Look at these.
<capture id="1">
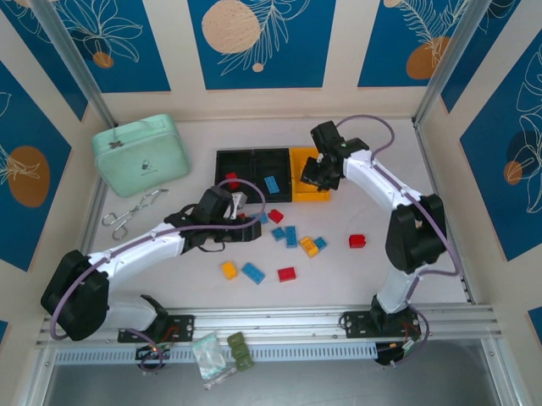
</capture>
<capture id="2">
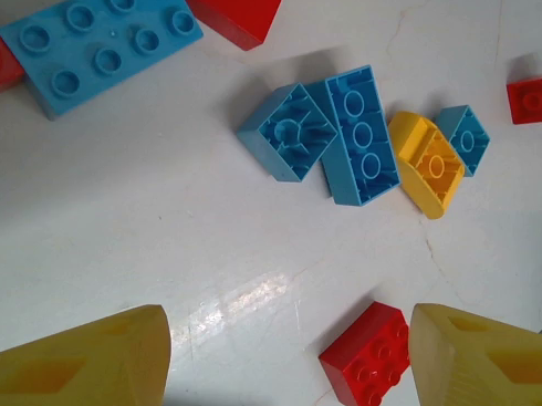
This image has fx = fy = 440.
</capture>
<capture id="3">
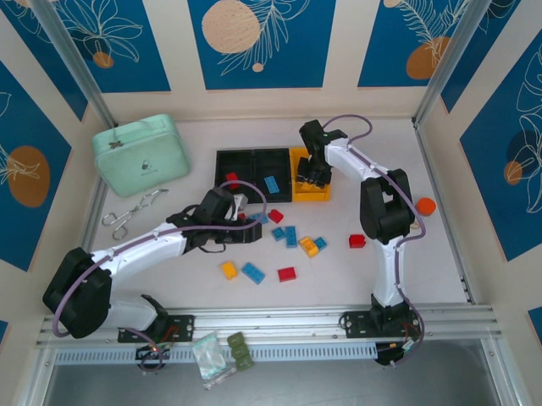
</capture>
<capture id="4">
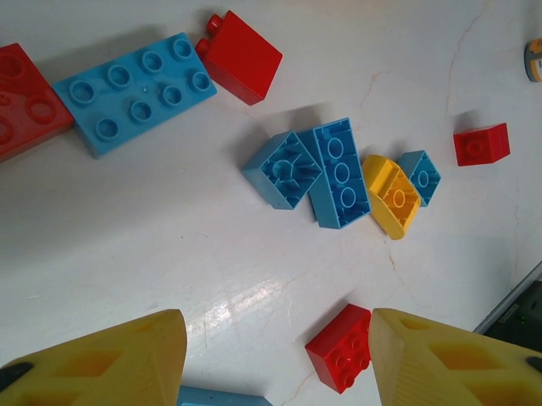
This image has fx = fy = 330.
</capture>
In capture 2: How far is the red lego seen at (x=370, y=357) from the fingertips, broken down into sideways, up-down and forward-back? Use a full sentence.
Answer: To land the fingertips on the red lego seen at (x=370, y=357), translate the gripper 4.2 cm to the right, 11.0 cm down and 8.6 cm forward.
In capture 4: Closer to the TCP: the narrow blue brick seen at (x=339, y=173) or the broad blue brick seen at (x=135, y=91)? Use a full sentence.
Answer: Of the narrow blue brick seen at (x=339, y=173) and the broad blue brick seen at (x=135, y=91), the one with less distance to the fingertips is the broad blue brick.
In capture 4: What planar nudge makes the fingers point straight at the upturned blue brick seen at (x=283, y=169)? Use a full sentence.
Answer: The end effector points straight at the upturned blue brick seen at (x=283, y=169) after shifting 0.5 cm to the right and 0.4 cm up.
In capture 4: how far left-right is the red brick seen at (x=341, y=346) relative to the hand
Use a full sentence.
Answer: Taken left-right from the claw, the red brick seen at (x=341, y=346) is located 4.3 cm to the right.
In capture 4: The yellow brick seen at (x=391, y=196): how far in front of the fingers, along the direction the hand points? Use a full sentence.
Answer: Projected onto the approach axis, the distance from the fingertips to the yellow brick seen at (x=391, y=196) comes to 14.6 cm.
